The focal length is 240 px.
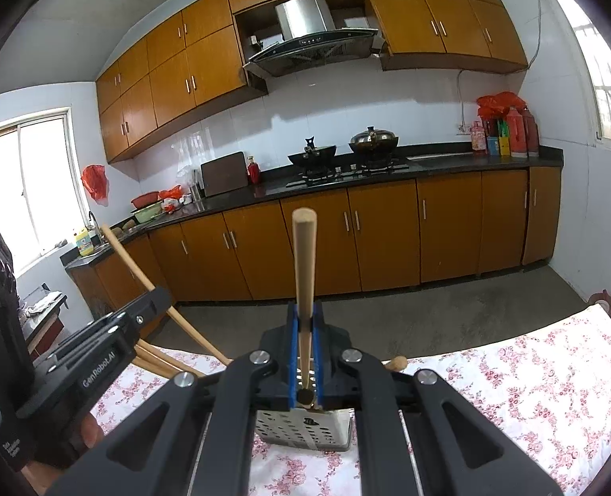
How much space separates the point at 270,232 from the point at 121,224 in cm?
164.9

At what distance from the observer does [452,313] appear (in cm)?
118.8

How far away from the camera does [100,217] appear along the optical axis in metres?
1.658

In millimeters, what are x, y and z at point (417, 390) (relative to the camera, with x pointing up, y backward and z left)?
(-44, -60, -35)

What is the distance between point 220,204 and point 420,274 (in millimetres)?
1360

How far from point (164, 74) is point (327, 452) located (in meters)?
2.216

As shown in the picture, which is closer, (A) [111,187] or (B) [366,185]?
(B) [366,185]

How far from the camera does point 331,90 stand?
5.007 feet

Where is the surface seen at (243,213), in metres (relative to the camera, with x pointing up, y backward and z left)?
(0.210, -1.426, 0.373)

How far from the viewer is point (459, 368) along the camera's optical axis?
30.3cm

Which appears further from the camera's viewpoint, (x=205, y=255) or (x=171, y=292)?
(x=171, y=292)

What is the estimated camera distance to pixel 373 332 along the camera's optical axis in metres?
1.256

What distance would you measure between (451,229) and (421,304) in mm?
484

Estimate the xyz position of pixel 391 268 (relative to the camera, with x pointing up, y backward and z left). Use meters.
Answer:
(-0.122, -1.418, -0.525)

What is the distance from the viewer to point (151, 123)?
1473mm

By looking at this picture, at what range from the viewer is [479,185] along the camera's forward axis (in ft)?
3.569

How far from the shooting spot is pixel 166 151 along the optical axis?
1956 millimetres

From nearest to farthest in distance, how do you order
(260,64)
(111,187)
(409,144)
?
(260,64) → (409,144) → (111,187)

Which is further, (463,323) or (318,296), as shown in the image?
(318,296)

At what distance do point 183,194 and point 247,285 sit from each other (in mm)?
1092

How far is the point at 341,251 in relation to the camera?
1.426 metres

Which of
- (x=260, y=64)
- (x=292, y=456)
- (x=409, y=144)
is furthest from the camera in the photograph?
(x=409, y=144)

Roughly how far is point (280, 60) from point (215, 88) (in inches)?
18.59
